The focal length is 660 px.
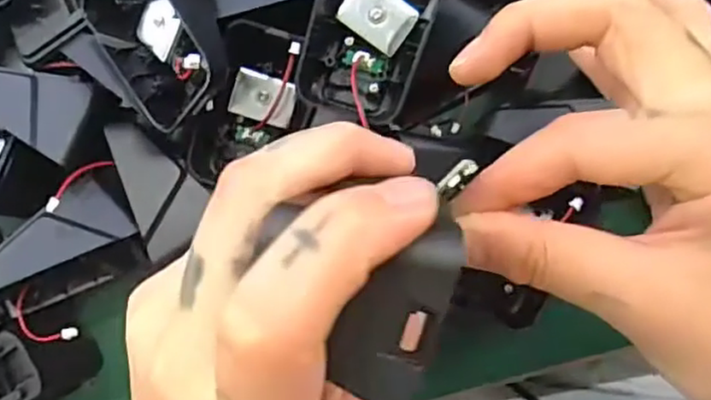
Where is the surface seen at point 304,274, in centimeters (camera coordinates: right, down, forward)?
(-0.9, 1.3, 11.8)

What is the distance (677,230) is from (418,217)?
0.270 feet

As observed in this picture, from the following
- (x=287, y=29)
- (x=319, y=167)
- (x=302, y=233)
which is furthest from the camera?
(x=287, y=29)

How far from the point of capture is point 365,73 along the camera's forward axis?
261 mm

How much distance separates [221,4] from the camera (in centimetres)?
26.9

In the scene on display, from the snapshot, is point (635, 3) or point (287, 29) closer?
point (635, 3)

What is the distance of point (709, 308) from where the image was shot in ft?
0.54

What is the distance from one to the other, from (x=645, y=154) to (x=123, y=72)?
19.3cm

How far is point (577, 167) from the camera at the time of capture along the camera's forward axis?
178 mm

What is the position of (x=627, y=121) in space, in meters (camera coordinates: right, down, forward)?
(0.069, -0.021, 0.173)

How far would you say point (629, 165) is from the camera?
17.2 cm

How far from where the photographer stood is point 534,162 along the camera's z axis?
0.18m

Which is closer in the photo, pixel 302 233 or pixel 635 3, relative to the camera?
pixel 302 233

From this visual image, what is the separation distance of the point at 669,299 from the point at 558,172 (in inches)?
1.58

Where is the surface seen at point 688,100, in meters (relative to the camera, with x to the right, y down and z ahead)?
(0.082, -0.025, 0.170)

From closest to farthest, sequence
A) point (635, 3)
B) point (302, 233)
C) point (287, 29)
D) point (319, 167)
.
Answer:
point (302, 233) < point (319, 167) < point (635, 3) < point (287, 29)

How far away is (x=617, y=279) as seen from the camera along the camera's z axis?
17.3 cm

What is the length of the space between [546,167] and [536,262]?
0.03 meters

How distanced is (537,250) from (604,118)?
1.52 inches

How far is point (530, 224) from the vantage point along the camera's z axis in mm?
183

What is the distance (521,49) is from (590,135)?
0.106 ft

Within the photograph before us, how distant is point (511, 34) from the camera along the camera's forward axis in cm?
18.9
